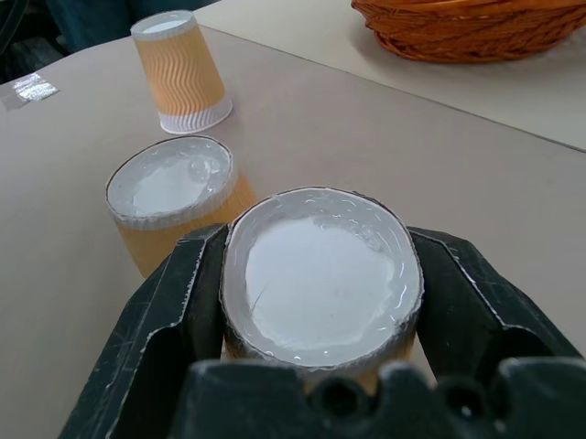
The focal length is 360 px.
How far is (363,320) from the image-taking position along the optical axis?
0.249 feet

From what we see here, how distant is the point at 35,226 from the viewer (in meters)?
0.258

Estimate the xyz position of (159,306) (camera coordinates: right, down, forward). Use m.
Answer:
(-0.022, 0.016, 0.063)

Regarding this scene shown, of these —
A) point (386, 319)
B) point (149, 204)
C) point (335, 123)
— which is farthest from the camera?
point (335, 123)

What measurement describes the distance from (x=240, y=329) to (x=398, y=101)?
28.2cm

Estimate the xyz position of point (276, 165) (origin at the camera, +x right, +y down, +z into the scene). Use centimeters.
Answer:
(-0.8, -3.8, 26.8)

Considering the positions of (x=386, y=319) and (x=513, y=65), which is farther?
(x=513, y=65)

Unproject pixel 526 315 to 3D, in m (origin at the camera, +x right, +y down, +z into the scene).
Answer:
(0.041, 0.017, 0.061)

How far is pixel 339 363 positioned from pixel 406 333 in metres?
0.017

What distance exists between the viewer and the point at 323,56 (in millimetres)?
399

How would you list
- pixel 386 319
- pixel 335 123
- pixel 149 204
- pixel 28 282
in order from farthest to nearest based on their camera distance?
pixel 335 123 → pixel 28 282 → pixel 149 204 → pixel 386 319

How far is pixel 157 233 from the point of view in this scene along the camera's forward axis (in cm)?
13.3

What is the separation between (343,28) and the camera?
0.451m

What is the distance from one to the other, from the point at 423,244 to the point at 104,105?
40.7 cm

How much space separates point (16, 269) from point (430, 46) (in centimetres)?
36.7

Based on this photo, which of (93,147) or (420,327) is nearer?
(420,327)

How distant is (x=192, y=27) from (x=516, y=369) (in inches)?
12.37

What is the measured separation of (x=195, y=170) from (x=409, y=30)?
263 millimetres

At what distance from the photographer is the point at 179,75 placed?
293mm

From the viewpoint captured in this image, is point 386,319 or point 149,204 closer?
point 386,319

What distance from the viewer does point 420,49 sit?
335mm

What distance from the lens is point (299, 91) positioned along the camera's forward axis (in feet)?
1.146

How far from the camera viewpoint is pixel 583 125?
249 mm
